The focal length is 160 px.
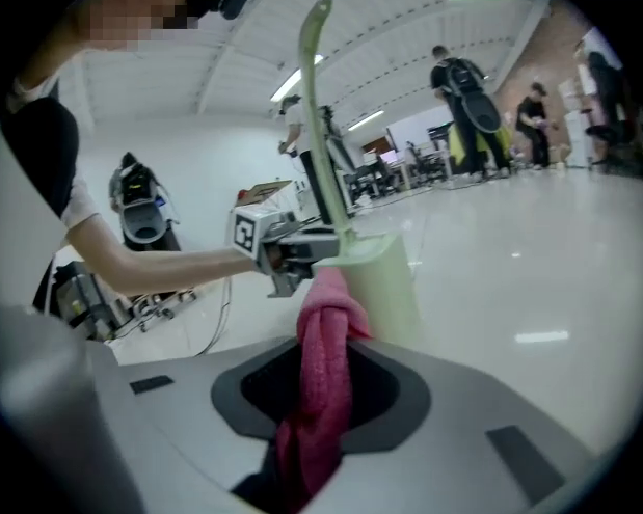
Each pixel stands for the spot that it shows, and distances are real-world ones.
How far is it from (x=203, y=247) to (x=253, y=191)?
1.143 m

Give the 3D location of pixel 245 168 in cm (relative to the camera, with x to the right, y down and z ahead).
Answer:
(-141.8, -165.5, 254.2)

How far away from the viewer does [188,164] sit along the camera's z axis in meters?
1.806

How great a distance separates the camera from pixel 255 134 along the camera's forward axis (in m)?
2.677

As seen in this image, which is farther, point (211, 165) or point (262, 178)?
point (262, 178)

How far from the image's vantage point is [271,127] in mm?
2991

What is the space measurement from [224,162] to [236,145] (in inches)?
18.87

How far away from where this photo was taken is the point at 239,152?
2.446 meters

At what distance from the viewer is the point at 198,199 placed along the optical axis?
1.956 m

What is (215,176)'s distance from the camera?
7.021ft

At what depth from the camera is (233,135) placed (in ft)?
7.650

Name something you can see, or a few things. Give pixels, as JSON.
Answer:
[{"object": "bunched pink cloth", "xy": [325, 325]}]

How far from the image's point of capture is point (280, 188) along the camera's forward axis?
2153 millimetres

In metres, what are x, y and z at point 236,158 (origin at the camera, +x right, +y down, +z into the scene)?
(-1.566, -1.819, 2.400)

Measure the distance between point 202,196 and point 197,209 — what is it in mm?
218

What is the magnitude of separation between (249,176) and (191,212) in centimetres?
126.1
